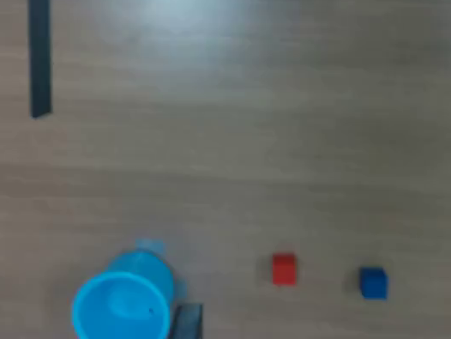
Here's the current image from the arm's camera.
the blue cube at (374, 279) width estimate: 2.9 cm
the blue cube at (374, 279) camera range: 56.5 cm
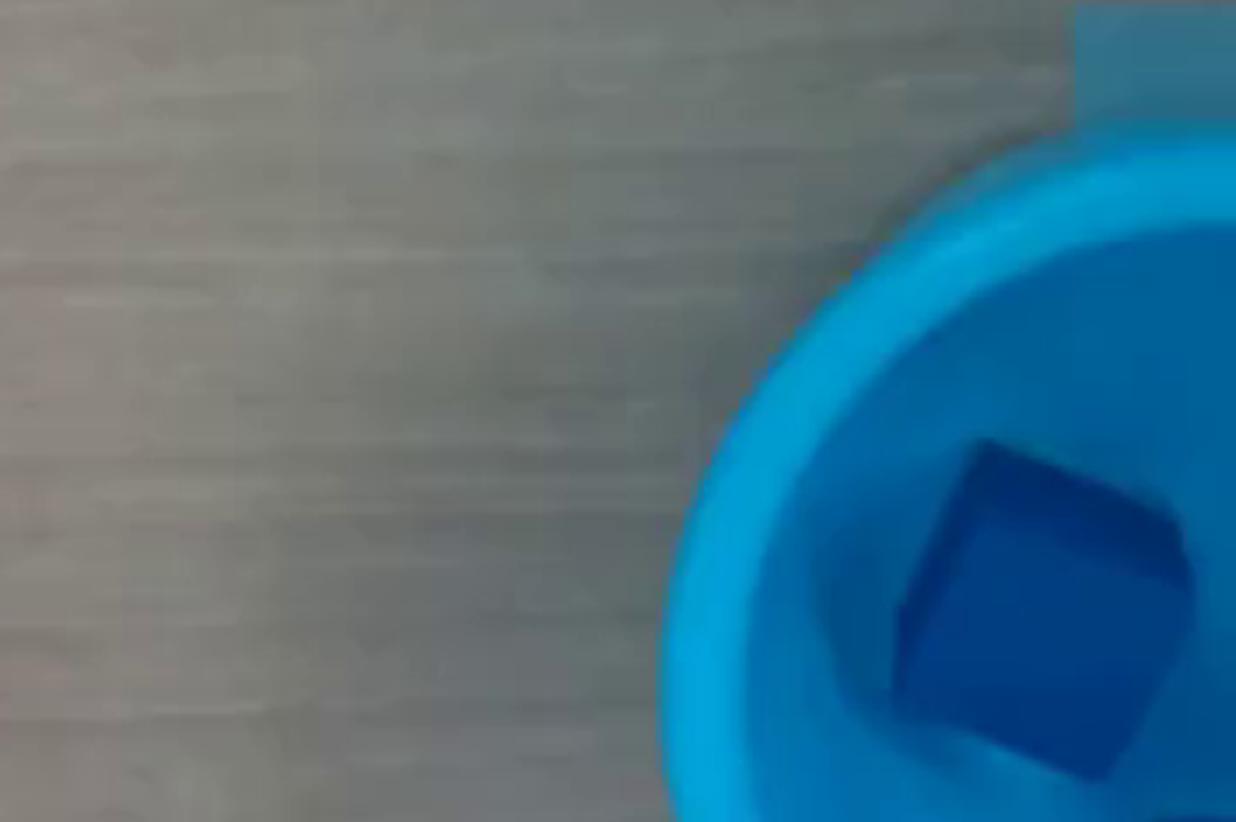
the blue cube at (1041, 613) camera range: 22.7 cm
